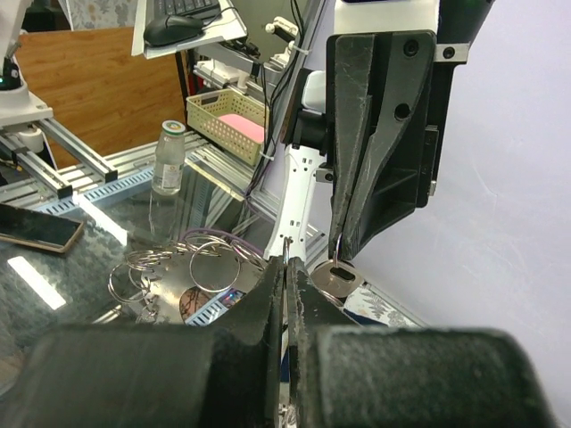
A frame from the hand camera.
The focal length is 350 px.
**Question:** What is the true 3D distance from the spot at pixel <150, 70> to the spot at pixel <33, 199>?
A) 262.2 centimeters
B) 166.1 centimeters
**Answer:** B

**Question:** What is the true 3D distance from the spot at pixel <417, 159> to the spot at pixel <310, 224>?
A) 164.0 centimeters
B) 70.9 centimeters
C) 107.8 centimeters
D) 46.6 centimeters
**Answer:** B

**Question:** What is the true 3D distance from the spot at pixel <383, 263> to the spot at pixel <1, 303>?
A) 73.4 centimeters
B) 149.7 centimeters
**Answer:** A

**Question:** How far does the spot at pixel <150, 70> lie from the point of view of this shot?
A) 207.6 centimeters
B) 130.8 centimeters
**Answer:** A

